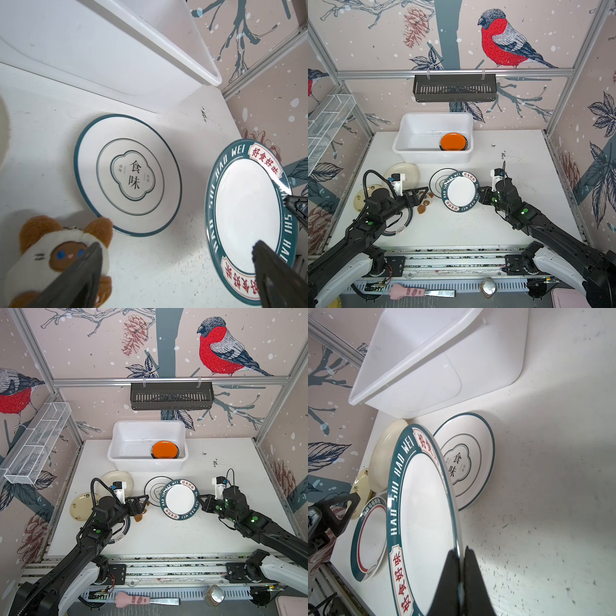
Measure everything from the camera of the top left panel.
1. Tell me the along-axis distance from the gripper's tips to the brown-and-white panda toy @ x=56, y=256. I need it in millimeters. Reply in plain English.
Measured along the approach axis, the fingertips are short of the brown-and-white panda toy @ x=56, y=256 by 29 millimeters.
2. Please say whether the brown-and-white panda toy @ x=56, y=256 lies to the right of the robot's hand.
nope
